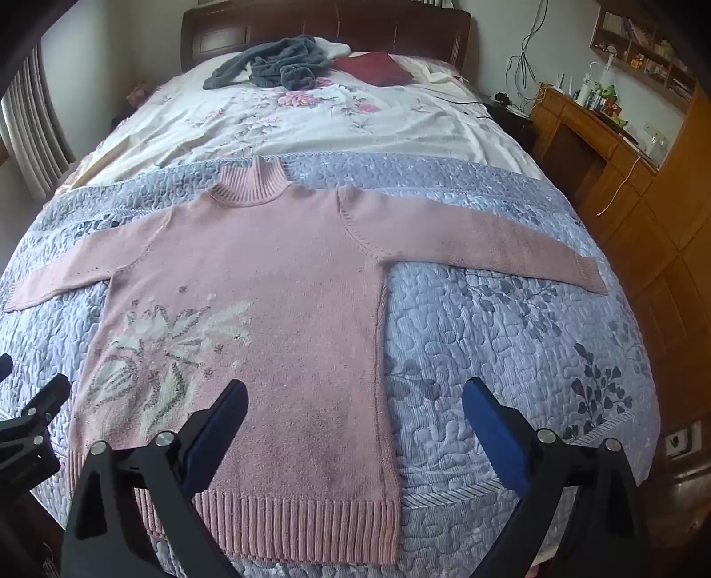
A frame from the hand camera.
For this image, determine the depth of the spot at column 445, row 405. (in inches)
Close to 10.8 in.
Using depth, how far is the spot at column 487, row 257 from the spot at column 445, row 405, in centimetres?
About 24.3 cm.
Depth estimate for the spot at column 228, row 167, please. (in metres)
Its depth is about 0.512 m.
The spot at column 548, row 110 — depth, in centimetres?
About 123.7 cm from the camera.
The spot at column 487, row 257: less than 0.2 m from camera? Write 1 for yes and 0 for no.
0
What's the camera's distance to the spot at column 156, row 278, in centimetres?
Roughly 34.2 cm from the viewpoint.
